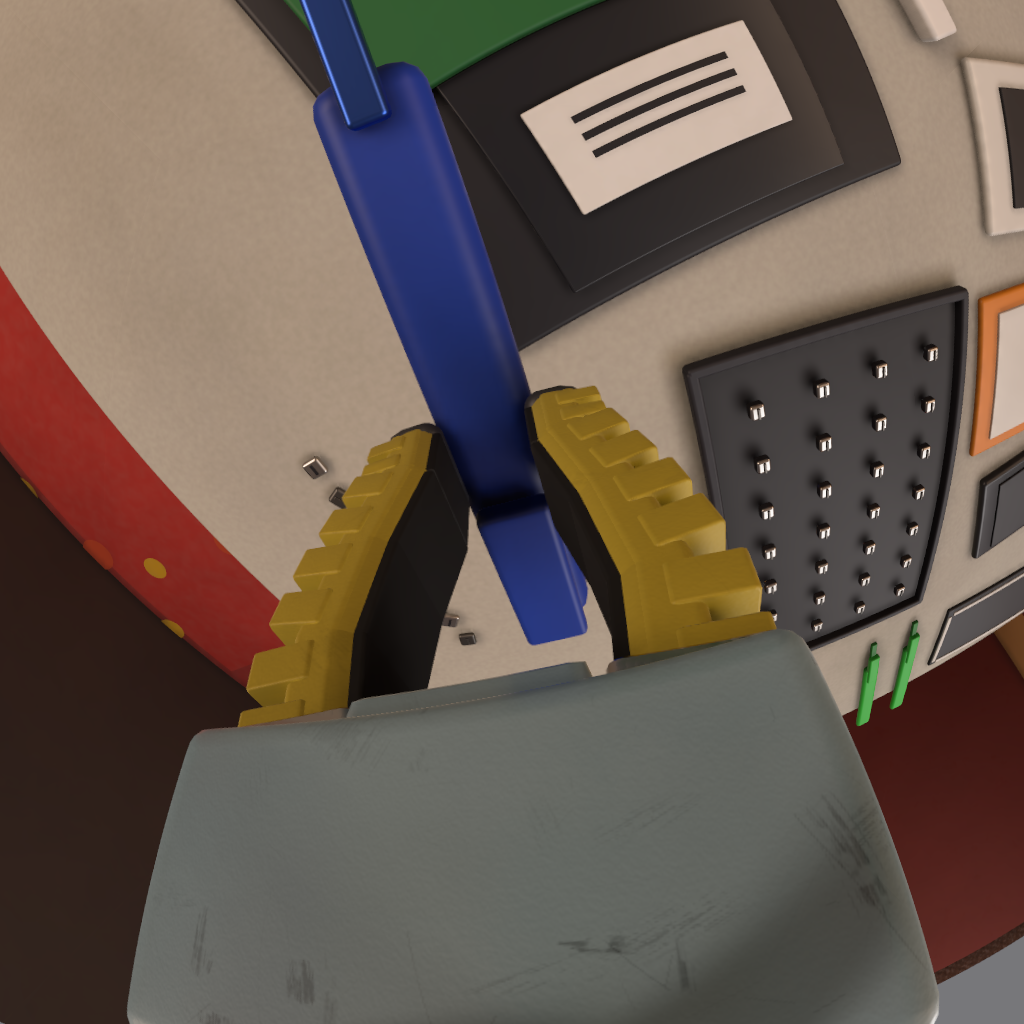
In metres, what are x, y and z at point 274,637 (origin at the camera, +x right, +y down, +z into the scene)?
(-0.779, 0.411, 1.551)

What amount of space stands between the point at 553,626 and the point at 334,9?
7.27 inches

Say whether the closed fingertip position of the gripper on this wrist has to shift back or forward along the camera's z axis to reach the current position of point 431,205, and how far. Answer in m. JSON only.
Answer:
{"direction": "back", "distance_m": 0.039}

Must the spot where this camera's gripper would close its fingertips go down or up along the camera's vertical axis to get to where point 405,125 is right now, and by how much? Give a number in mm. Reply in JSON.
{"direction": "up", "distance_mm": 69}

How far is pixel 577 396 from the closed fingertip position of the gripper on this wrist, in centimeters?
3.0

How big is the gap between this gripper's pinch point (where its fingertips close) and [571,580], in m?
0.048

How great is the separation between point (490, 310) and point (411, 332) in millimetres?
20

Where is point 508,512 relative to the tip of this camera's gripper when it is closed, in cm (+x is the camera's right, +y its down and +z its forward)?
(0.3, 1.4, 0.5)

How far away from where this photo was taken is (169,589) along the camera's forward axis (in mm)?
1412

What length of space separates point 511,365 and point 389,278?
0.123ft

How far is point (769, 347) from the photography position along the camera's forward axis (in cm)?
27.0

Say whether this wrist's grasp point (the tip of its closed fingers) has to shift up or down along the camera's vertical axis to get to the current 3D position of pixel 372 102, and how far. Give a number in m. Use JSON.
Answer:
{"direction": "up", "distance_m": 0.070}

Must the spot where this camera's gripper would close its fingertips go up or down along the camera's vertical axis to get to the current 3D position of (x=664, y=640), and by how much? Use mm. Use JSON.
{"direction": "down", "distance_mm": 31}

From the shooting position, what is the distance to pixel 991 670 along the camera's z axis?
46.28 inches

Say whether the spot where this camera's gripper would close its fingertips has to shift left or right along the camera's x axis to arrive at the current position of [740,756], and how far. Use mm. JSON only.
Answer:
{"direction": "right", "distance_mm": 24}

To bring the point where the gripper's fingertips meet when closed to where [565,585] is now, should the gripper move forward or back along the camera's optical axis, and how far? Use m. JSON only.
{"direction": "forward", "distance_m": 0.022}

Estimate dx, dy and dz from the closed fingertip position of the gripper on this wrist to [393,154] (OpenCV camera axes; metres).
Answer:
(-0.021, -0.064, -0.047)

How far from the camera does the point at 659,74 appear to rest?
0.588ft

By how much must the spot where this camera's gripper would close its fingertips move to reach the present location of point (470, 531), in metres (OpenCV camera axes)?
(-0.025, 0.028, 0.223)

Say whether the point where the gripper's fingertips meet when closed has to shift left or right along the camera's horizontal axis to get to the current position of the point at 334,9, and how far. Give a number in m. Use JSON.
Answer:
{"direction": "left", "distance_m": 0.032}
